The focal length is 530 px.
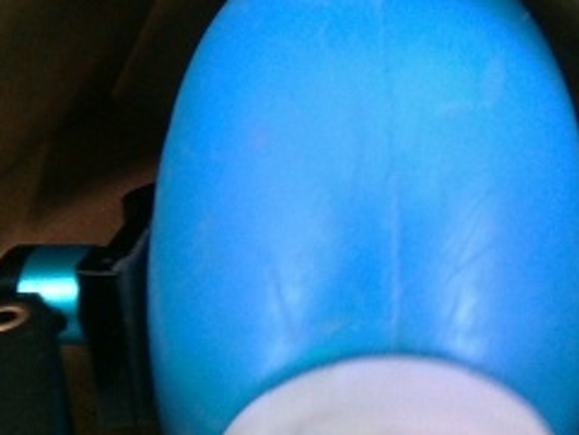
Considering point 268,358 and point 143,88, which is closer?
point 268,358

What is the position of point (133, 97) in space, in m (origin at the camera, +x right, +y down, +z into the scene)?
(-0.068, -0.052, 0.225)

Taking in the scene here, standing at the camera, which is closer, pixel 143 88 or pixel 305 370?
pixel 305 370

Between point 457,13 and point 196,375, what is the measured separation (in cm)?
5.8

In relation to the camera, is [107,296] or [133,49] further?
[133,49]

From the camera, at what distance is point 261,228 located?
6.3cm

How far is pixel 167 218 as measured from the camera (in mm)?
71

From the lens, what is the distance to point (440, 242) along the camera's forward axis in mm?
61

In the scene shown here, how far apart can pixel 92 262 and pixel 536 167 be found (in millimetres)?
65

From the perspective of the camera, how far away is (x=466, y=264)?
0.201 ft

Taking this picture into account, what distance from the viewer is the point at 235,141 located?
0.219 ft

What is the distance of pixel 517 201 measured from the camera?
6.4 centimetres

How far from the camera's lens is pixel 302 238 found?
6.2cm

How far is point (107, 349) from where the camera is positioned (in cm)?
8.0

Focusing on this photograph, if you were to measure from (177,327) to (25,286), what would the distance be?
2.9cm

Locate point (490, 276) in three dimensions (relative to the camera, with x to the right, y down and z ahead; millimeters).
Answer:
(24, 7, 62)

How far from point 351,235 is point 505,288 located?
0.76 inches

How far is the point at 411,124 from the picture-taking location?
64 mm

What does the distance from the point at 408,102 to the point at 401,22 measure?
12 millimetres

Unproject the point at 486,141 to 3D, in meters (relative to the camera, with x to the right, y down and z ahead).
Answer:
(0.024, -0.009, 0.064)
